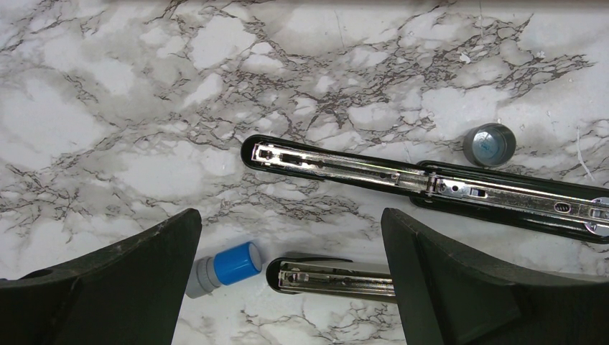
What's the range from the camera to point <43, 206> in cm? Roughly is fine. About 29 cm.
Estimate the true distance between point <171, 77> and point <375, 265>. Use cm. Roughly is fine. About 23 cm.
What is the distance between point <43, 206> and point <331, 307>, measured point to point in cm? Roughly is fine. About 28 cm.
